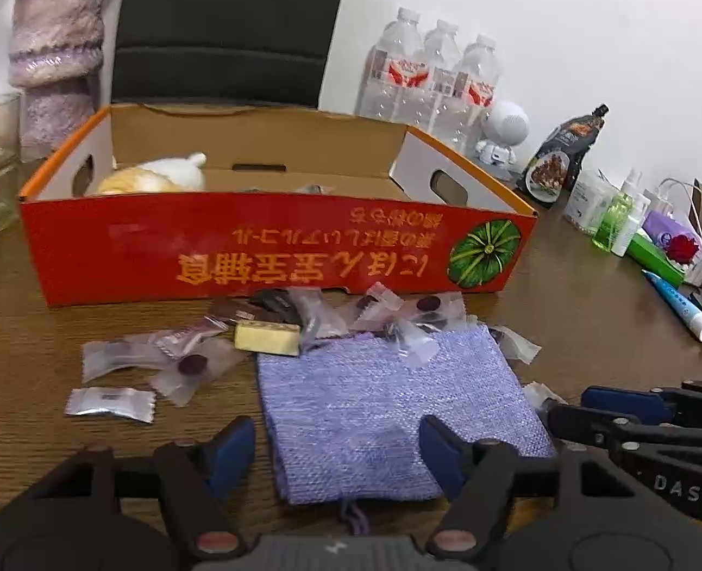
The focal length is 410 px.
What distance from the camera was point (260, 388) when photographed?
0.179 m

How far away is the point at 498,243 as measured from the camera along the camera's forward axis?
0.271 m

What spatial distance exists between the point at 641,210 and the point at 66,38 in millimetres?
768

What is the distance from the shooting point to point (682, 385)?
6.98 inches

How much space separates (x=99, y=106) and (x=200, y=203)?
425mm

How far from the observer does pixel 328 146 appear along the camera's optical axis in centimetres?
42.3

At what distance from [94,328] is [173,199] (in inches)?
3.30

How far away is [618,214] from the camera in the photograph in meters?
0.472

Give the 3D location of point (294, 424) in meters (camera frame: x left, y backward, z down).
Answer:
(0.023, -0.159, 0.057)

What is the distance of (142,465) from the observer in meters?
0.081

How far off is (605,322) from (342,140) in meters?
0.324

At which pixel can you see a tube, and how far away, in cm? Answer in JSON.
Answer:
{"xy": [677, 305], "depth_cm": 39.7}

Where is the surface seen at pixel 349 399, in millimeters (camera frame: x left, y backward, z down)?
(1, -181, 52)

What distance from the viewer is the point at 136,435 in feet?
0.482

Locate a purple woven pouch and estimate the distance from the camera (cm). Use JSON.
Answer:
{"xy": [383, 398], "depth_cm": 18.7}

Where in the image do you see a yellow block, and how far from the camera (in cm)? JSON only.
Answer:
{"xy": [267, 336], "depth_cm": 19.7}

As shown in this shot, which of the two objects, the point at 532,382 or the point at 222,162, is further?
the point at 222,162

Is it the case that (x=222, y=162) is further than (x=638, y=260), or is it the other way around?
(x=638, y=260)

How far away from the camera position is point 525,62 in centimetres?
58.1

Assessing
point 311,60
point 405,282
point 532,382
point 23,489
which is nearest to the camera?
point 23,489

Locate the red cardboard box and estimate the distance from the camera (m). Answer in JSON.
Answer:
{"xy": [275, 253], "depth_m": 0.223}
